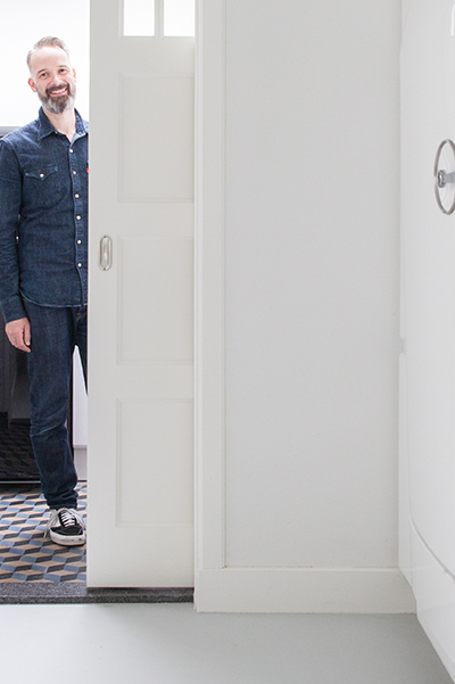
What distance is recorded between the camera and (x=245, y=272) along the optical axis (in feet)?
7.31

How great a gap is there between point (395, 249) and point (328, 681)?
1.08 m

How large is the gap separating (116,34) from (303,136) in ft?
1.98

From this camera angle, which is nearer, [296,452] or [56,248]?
[296,452]

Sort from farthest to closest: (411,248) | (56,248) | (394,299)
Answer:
(56,248) → (394,299) → (411,248)

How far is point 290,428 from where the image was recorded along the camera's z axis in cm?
227

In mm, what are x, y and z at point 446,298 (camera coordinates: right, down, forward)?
(400, -82, 1537)

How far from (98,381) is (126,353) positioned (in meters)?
0.11

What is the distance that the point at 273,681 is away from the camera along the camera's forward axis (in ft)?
6.37

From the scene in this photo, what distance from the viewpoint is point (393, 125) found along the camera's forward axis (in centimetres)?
219

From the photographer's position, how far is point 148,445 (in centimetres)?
239

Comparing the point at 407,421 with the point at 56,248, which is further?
the point at 56,248

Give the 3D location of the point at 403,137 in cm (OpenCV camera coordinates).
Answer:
(42, -49, 199)

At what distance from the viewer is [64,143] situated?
275 centimetres

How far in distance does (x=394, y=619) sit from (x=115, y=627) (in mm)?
731

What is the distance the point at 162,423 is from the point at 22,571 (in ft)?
2.11

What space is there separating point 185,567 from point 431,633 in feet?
2.90

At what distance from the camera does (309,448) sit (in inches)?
89.5

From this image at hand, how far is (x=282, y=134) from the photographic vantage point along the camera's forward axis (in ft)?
7.19

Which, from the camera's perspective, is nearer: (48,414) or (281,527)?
(281,527)

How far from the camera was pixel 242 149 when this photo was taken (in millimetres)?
2192

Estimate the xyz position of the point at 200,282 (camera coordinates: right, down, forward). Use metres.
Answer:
(-0.07, -0.16, 2.24)

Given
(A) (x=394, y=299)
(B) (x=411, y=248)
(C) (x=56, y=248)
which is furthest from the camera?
(C) (x=56, y=248)
